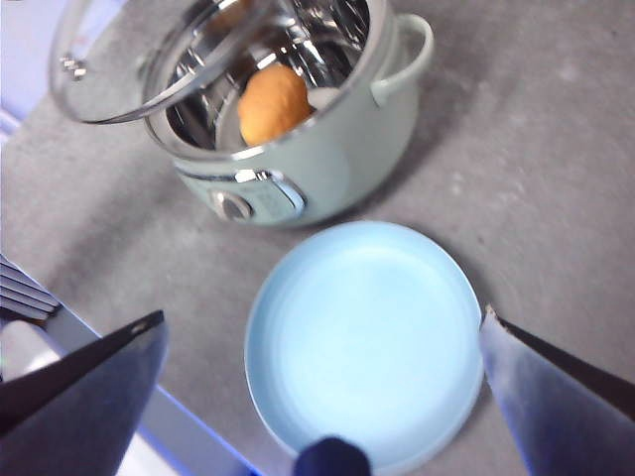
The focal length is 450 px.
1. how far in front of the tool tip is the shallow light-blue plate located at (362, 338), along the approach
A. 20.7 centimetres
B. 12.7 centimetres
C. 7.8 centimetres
A. 20.7 centimetres
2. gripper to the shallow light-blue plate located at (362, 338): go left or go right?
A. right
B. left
A. right
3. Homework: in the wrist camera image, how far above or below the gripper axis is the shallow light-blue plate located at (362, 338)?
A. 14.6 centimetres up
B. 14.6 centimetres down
B. 14.6 centimetres down
